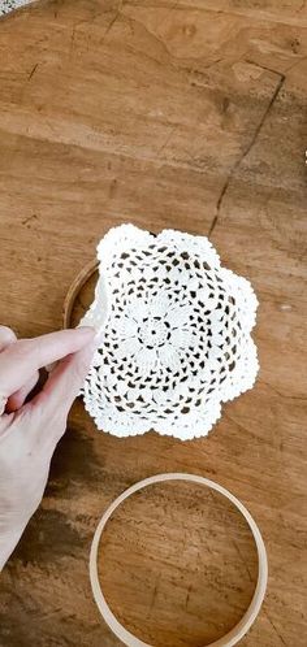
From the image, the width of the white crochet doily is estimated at 17.0 centimetres.
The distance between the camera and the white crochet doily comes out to 104.9 centimetres.
